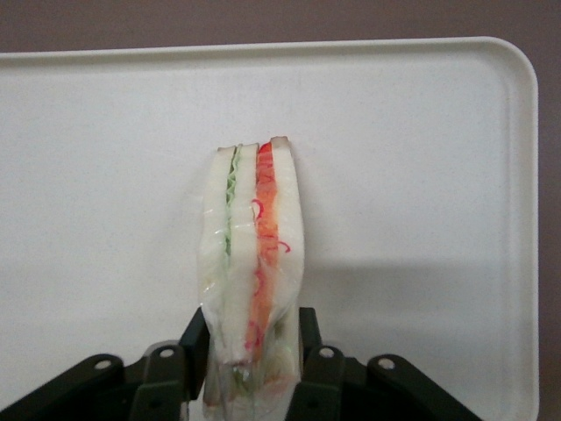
### Where along the depth axis is the point at (198,381), counting from the camera? In cm, please. Answer in a sentence.
Along the camera's viewing axis, the point at (198,381) is 12.9 cm out.

### Find the depth of the point at (335,119). In cm, please. Answer in a sentence.
The distance from the camera to the point at (335,119) is 22.0 cm.

### What depth would a depth sensor at the camera report for the point at (513,310)? In cm, please. Answer in a sentence.
Along the camera's viewing axis, the point at (513,310) is 22.3 cm out.

### Camera-to-point at (162,231) range? In cm, please. Answer in a sentence.
From the lens, the point at (162,231) is about 22.2 cm away.

### I'm trying to figure out if the point at (229,161) or the point at (334,182) is closer to the camera. Which? Answer in a sentence.
Comparing how far the point at (229,161) and the point at (334,182) are from the camera, the nearer is the point at (229,161).

### Estimate the distance between the camera and the point at (384,210). In cm, please. Answer in a sentence.
In camera coordinates, the point at (384,210) has a depth of 22.1 cm.

